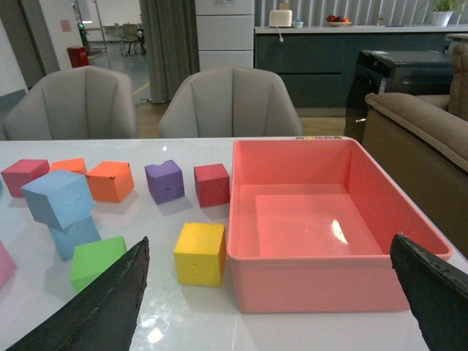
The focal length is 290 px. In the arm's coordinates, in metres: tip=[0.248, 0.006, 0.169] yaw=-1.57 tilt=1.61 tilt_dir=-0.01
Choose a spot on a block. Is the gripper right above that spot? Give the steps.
Block: at (200, 248)
Going straight down, the gripper lands: below the picture
Offset right in the picture ≈ -0.058 m
Offset up in the picture ≈ 0.217 m
Picture right, in the arm's axes = (cos(yaw), sin(yaw)) = (cos(-1.57), sin(-1.57)) = (0.001, -1.000)
Picture up, in the arm's axes = (-sin(yaw), cos(yaw)) = (1.000, 0.001)
Move = offset right × picture right + offset up × picture up = -0.058 × (0.001, -1.000) + 0.217 × (1.000, 0.001) = (0.217, 0.058) m
New position = tip + move = (0.248, 0.006) + (0.217, 0.058) = (0.465, 0.064) m
Distance to move = √(0.217² + 0.058²) = 0.225 m
Lined up (within 0.02 m)? 0.225 ≥ 0.02, so no
